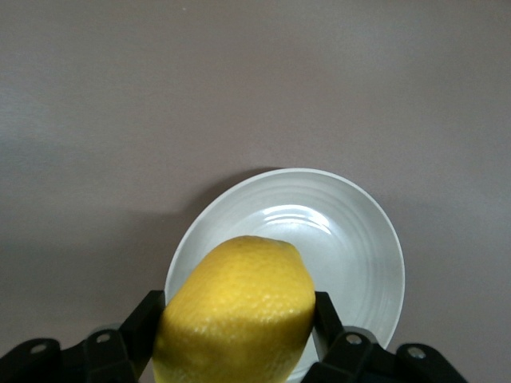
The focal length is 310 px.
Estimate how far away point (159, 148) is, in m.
0.226
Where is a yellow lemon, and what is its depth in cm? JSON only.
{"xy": [239, 311], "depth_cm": 11.6}
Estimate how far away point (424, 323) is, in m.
0.304
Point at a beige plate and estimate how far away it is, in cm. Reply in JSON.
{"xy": [360, 238], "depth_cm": 26.3}
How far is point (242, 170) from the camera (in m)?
0.244
